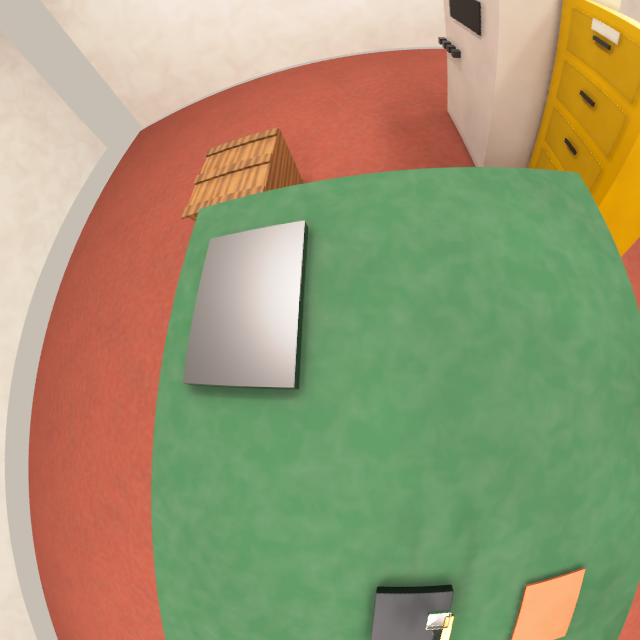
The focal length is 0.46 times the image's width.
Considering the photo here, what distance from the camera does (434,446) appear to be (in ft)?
1.287

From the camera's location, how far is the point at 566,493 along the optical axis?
295 millimetres

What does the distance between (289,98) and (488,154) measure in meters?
2.104

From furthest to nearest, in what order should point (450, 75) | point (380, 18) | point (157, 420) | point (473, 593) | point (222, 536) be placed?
point (380, 18), point (450, 75), point (157, 420), point (222, 536), point (473, 593)

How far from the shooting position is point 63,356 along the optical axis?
6.444 feet

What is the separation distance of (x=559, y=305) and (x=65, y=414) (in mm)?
2983

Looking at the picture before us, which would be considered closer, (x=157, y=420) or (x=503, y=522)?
(x=503, y=522)

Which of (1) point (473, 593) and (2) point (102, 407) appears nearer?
(1) point (473, 593)

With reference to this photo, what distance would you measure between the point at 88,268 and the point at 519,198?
10.773ft

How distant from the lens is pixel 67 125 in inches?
109.78

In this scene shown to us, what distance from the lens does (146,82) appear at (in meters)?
2.709

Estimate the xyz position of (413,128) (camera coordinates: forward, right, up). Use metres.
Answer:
(1.776, 0.686, 1.405)

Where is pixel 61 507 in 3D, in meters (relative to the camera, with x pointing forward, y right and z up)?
(1.433, -2.180, -1.581)

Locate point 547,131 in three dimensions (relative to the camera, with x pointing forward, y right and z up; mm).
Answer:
(956, 1148, 952)

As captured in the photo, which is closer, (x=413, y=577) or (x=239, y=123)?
(x=413, y=577)

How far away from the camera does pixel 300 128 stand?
208.8 centimetres

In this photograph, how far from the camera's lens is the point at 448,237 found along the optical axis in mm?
506

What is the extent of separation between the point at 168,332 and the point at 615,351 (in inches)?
35.91

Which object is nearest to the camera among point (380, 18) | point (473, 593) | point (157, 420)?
point (473, 593)

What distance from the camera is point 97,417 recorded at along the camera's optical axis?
1.608 metres

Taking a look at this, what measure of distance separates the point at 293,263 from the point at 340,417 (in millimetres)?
288

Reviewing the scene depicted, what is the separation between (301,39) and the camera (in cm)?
243.2

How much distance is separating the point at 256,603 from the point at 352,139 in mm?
2405
